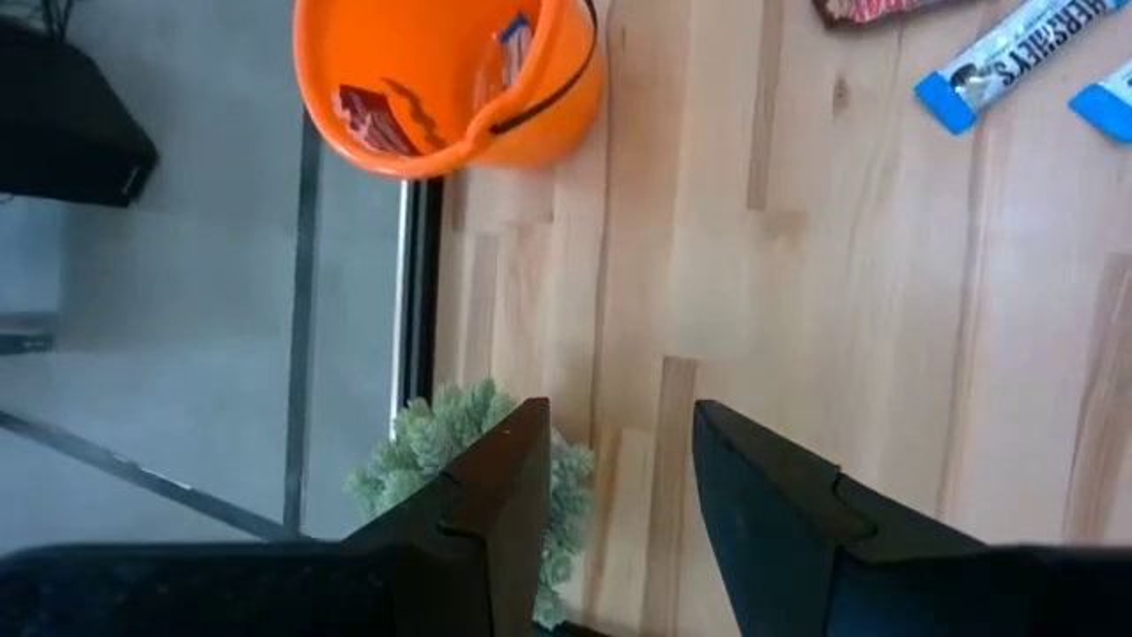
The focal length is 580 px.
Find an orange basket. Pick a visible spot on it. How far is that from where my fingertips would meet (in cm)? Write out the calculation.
Where the fingertips would meet: at (624, 424), depth ≈ 11.0 cm
Orange basket: at (443, 80), depth ≈ 40.2 cm
Forward = object depth − fingertip depth = 40.2 − 11.0 = 29.2 cm
Right of the fingertips ≈ -10.0 cm
Down from the fingertips ≈ -19.0 cm
Total distance = √(forward² + right² + down²) = √(29.2² + (-10.0)² + (-19.0)²) = 36.2 cm
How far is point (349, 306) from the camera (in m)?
1.607
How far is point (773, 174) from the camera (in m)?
0.345
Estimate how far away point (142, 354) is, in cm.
202.5
